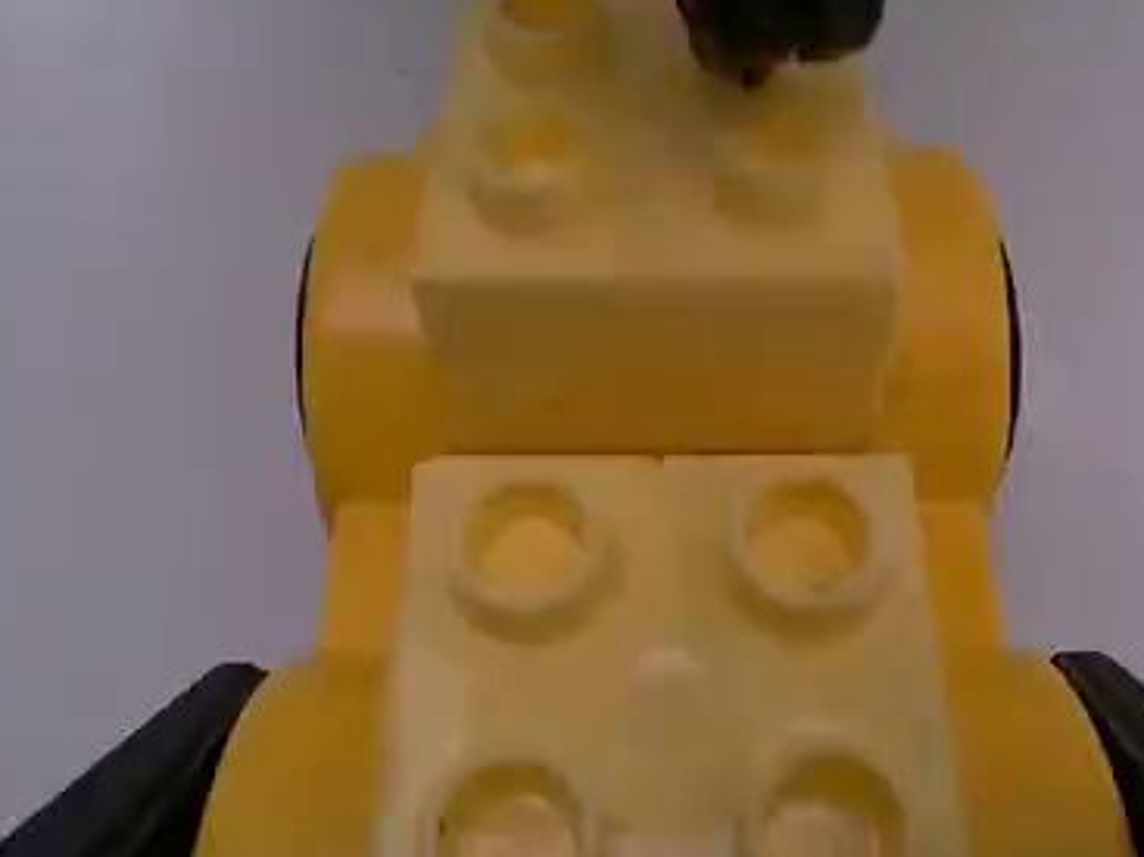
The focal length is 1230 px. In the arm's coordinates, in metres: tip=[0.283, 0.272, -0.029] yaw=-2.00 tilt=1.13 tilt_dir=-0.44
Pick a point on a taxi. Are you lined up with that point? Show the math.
Taxi: pixel (665, 596)
Where the gripper would land if it went straight down: (676, 730)
Gap right in the picture ≈ -0.001 m
Gap up in the picture ≈ -0.002 m
Picture right, in the arm's axes = (cos(yaw), sin(yaw)) = (cos(-2.00), sin(-2.00)) = (-0.416, -0.909)
Picture up, in the arm's axes = (-sin(yaw), cos(yaw)) = (0.909, -0.416)
Move = gap right × picture right + gap up × picture up = -0.001 × (-0.416, -0.909) + (-0.002) × (0.909, -0.416) = (-0.001, 0.002) m
New position = tip + move = (0.283, 0.272) + (-0.001, 0.002) = (0.282, 0.274) m
Distance to move = √((-0.001)² + 0.002²) = 0.002 m
Lined up (within 0.02 m)? 0.002 < 0.02, so yes
